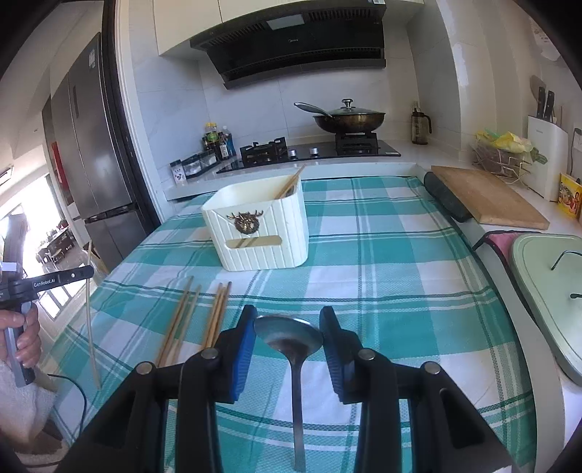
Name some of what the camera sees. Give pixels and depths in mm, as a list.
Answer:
- stove (313, 150): 799 mm
- lidded wok (348, 120): 733 mm

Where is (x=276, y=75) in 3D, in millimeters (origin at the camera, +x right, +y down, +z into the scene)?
(-54, -928, 910)

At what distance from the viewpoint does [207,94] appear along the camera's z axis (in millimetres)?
1082

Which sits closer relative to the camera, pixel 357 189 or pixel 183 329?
pixel 183 329

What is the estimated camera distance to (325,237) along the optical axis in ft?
1.434

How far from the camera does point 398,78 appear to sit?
82.1 cm

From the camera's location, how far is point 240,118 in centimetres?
116.0

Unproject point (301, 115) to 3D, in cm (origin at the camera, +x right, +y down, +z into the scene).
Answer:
(8.0, -76.9, 109.3)

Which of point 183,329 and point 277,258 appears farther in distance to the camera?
point 277,258

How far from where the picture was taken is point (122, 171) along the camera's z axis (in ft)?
2.627

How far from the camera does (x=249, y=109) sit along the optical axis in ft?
3.677

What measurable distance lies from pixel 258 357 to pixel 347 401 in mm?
206

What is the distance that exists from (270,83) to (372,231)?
1115mm

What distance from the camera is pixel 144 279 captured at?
0.430m

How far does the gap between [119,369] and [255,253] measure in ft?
0.996

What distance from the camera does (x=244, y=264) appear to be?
15.18 inches

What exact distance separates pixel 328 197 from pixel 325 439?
0.557m
